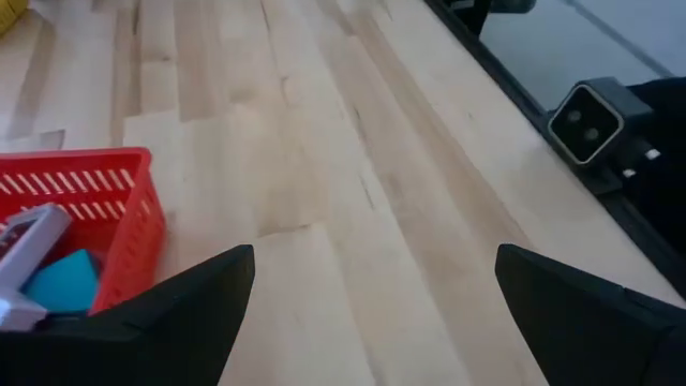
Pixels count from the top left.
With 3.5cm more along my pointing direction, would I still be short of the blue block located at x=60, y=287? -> yes
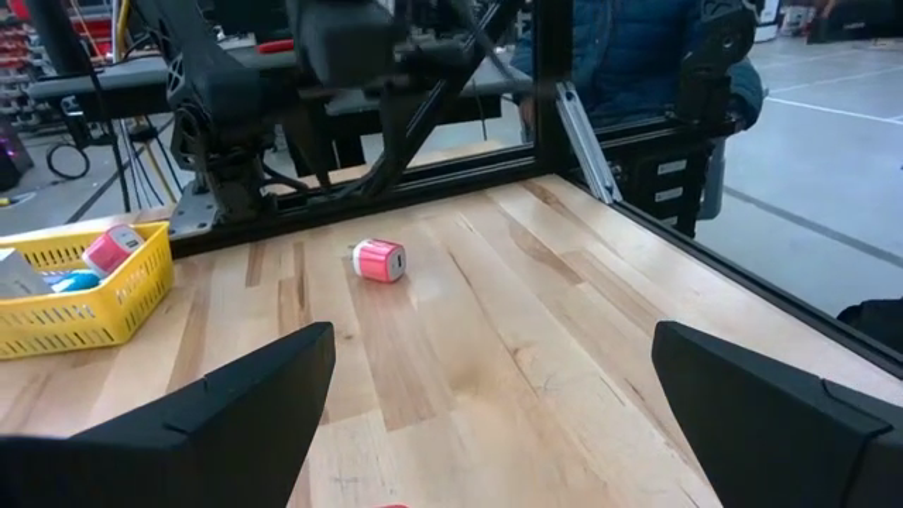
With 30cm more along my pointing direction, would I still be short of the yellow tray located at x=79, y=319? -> no
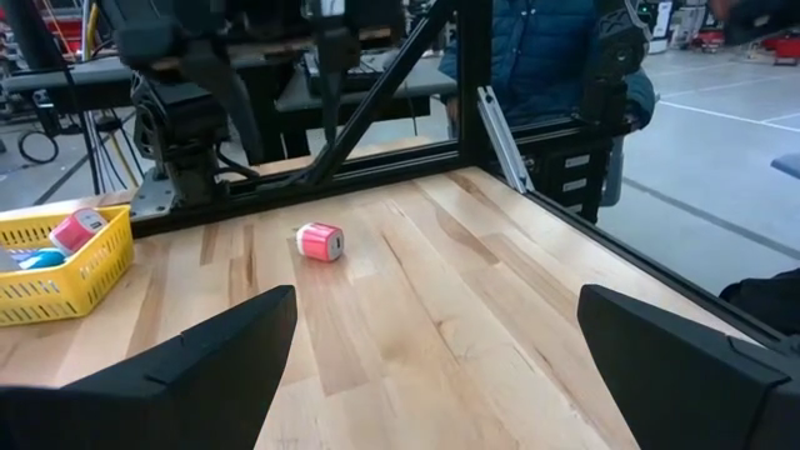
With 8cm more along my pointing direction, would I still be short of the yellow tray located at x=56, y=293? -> yes
